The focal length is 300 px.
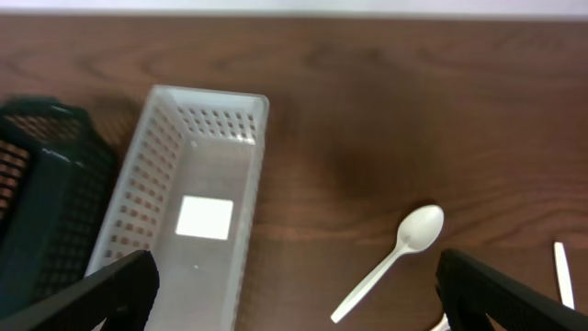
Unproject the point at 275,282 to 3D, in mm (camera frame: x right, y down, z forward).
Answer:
(-18, 129, 324)

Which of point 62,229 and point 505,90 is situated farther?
point 505,90

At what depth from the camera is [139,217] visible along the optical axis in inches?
11.83

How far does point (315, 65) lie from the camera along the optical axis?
17.09 inches

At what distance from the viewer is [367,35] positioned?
45.5cm

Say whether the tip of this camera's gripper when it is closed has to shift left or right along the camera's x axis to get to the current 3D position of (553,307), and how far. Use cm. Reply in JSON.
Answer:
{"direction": "right", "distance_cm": 5.3}

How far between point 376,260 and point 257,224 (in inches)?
5.50

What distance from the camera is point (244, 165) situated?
375 mm

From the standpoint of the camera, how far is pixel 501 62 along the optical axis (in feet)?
1.424

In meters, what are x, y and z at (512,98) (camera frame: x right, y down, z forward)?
(0.307, -0.091, 0.411)

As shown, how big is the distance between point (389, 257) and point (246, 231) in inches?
6.39

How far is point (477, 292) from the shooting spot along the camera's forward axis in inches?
3.04

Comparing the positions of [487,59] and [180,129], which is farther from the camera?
[487,59]

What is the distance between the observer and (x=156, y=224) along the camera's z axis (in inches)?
13.21

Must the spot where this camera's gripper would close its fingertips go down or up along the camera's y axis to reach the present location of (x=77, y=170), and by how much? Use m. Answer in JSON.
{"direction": "up", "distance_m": 0.028}

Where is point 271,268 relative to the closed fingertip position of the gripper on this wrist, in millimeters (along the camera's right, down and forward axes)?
(-22, 81, 234)

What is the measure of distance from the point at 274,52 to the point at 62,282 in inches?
14.79

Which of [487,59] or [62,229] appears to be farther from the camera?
[487,59]

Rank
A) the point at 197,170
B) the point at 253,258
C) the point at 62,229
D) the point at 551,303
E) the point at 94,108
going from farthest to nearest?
the point at 94,108 > the point at 197,170 > the point at 253,258 > the point at 62,229 > the point at 551,303

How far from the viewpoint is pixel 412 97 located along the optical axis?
41.3 centimetres

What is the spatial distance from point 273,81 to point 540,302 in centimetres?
39.8

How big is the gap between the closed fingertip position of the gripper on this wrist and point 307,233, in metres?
0.253

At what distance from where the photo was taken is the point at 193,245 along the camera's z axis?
13.24 inches

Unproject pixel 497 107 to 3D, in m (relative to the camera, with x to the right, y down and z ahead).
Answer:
(0.283, -0.078, 0.406)

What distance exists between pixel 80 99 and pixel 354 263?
424 mm

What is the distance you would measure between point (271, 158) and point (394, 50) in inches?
9.90

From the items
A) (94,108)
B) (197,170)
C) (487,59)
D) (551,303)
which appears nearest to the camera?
(551,303)
